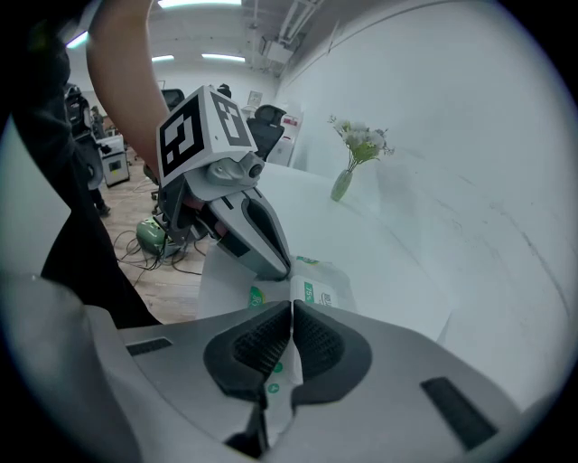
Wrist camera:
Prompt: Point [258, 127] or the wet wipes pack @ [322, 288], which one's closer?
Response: When the wet wipes pack @ [322, 288] and point [258, 127] are compared by distance to the camera, the closer is the wet wipes pack @ [322, 288].

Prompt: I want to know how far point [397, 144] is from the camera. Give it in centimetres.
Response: Point [397, 144] lies at roughly 47.5 cm from the camera.

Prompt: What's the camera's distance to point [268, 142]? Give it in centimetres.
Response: Seen from the camera, point [268, 142] lies at a depth of 139.5 cm.

